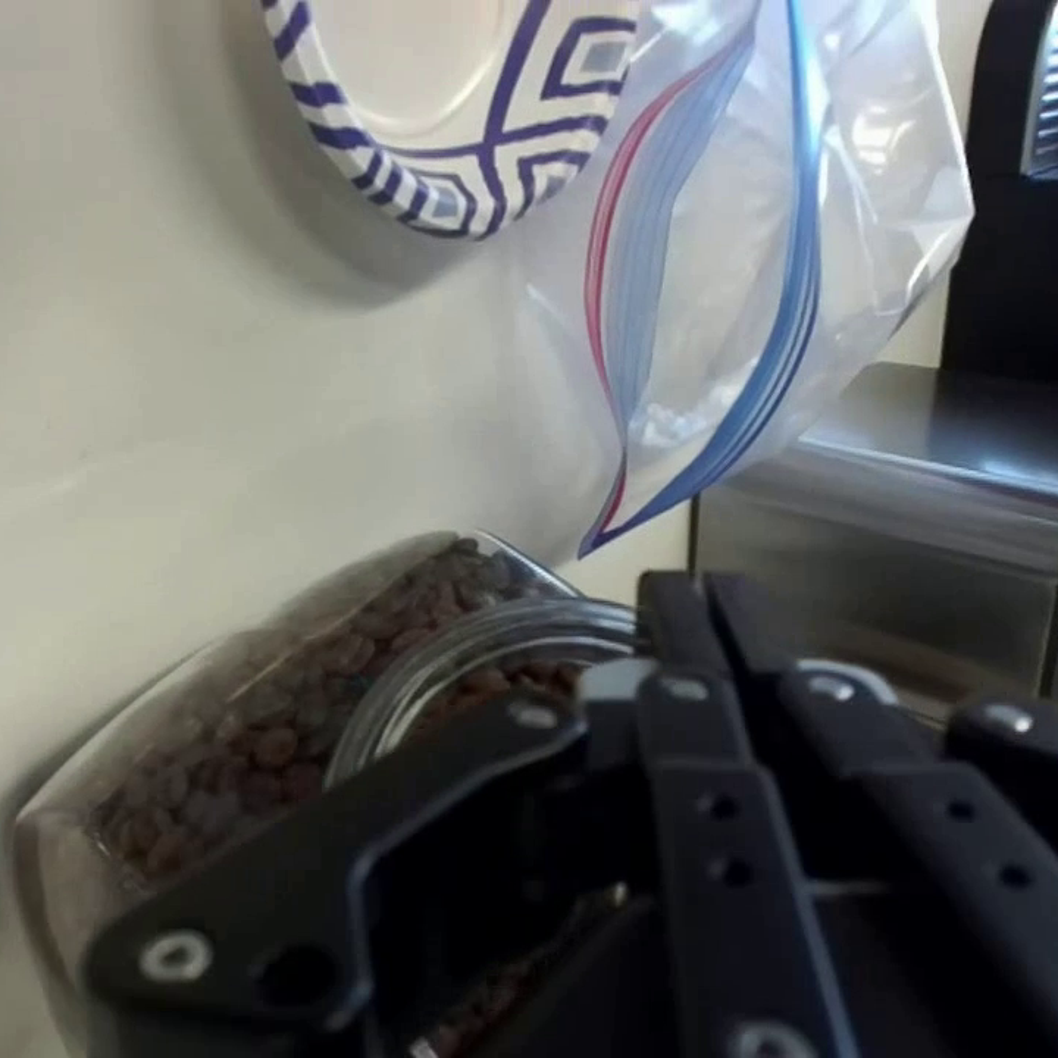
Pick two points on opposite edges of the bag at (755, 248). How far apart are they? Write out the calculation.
Real size ≈ 16.3 cm
Edges: (523, 295), (971, 206)
Size in pixels = √((971 - 523)² + (295 - 206)²) = 457 px
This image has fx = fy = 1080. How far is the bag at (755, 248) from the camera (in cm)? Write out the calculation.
Distance = focal length · real size / size in pixels = 1080 · 16.3 / 457 = 38.5 cm
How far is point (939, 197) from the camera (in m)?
0.388
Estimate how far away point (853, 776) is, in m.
0.106
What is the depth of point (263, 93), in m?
0.288
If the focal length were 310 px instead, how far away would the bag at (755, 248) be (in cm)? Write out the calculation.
Distance = focal length · real size / size in pixels = 310 · 16.3 / 457 = 11.1 cm
